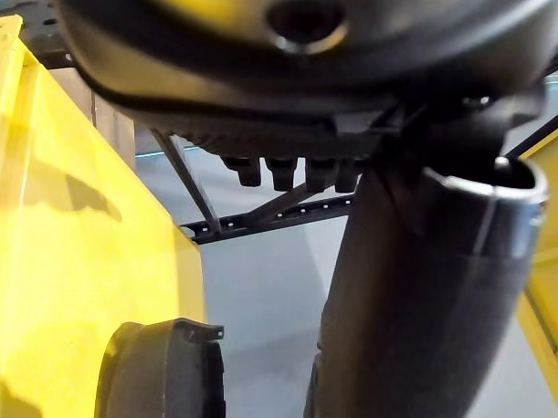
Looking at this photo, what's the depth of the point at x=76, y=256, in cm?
About 20.1 cm.

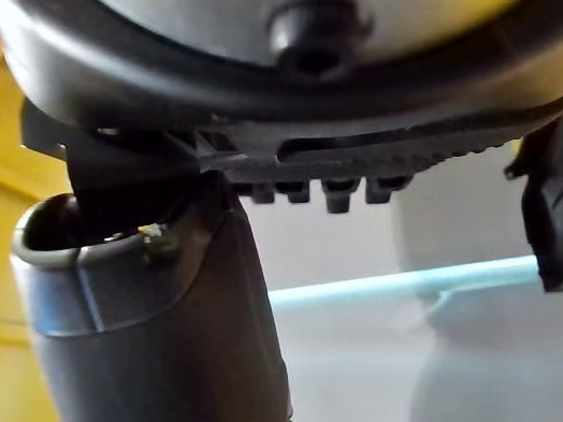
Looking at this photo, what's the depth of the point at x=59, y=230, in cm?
About 6.8 cm.

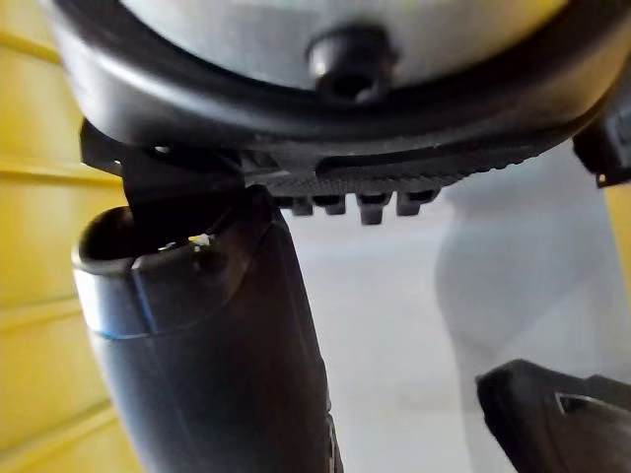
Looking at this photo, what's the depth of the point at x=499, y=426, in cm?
About 19.1 cm.

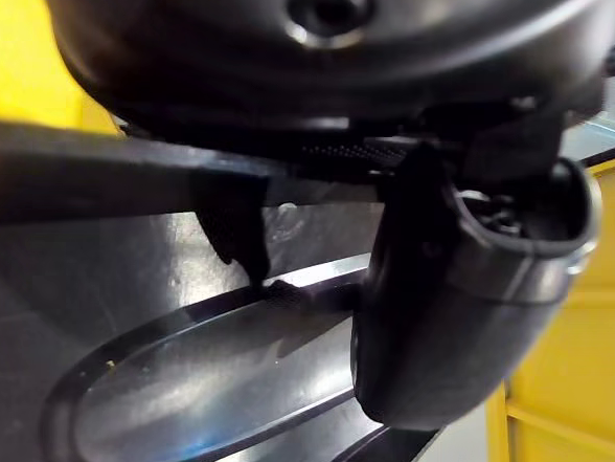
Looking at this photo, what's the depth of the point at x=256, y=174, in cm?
About 6.7 cm.

